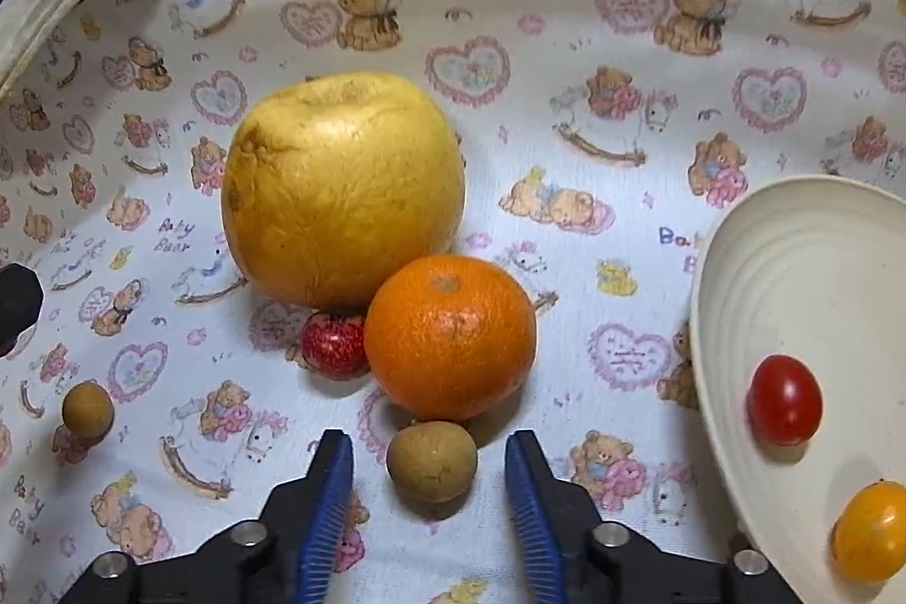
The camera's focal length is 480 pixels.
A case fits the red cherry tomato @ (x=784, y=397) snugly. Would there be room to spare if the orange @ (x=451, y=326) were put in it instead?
no
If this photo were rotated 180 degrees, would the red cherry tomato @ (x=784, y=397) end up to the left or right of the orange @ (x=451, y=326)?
left
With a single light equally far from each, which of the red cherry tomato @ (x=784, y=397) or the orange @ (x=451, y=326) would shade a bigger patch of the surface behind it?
the orange
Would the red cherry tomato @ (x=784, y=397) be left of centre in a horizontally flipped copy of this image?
yes
